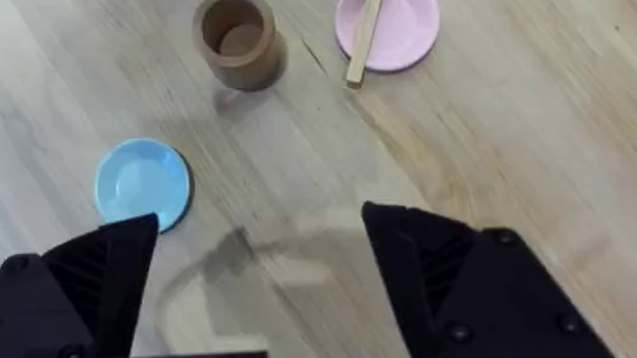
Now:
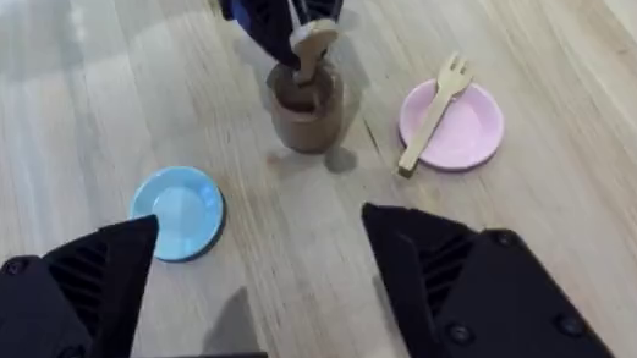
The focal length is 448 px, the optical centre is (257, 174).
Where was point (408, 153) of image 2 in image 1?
[354, 64]
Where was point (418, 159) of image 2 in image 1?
[364, 68]
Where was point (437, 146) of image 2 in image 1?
[379, 48]
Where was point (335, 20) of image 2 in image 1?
out of view
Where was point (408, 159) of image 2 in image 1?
[355, 71]
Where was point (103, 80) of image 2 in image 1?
[14, 67]
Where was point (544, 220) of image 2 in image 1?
[492, 95]
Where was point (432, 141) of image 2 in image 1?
[373, 44]
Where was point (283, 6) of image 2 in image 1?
out of view
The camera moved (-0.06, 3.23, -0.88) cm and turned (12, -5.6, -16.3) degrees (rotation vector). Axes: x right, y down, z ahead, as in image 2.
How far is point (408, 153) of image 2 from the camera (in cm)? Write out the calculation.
Match in image 1: (354, 64)
Lens distortion: small
Without the rotation = (354, 64) rotated by (-12, 5.6, 16.3) degrees = (412, 195)
Shift in y = 195 - 153 = 42 px
Pixels from centre = 195 - 174 = 21 px
Depth = (focal length × move down - pixels from centre × move ahead) / shift = (448 × 3.23 - 21 × (-0.88)) / 42 = (1447.04 - (-18.48)) / 42 = 1465.52 / 42 = 34.9 cm
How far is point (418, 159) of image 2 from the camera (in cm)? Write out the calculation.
Match in image 1: (364, 68)
Lens distortion: small
Without the rotation = (364, 68) rotated by (-12, 5.6, 16.3) degrees = (421, 201)
Shift in y = 201 - 159 = 42 px
Pixels from centre = 201 - 174 = 27 px
Depth = (focal length × move down - pixels from centre × move ahead) / shift = (448 × 3.23 - 27 × (-0.88)) / 42 = (1447.04 - (-23.76)) / 42 = 1470.8 / 42 = 35.0 cm
